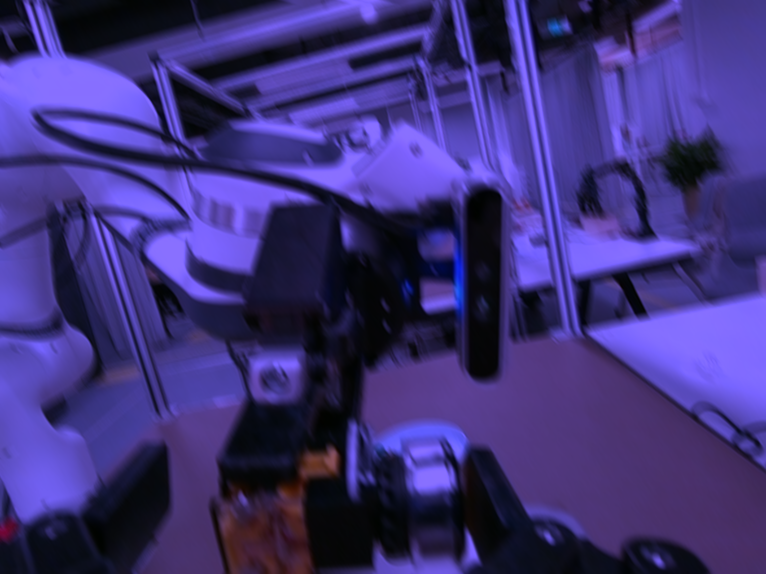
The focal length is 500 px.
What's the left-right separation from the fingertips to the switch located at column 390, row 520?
right: 0.020 m
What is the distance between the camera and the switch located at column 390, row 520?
approximately 0.136 m
